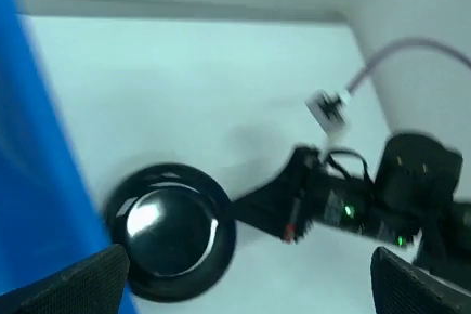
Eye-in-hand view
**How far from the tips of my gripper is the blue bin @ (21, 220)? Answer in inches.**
9.9 in

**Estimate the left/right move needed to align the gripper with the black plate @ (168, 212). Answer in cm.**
9.9 cm left

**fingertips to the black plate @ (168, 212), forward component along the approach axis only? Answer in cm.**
20.4 cm

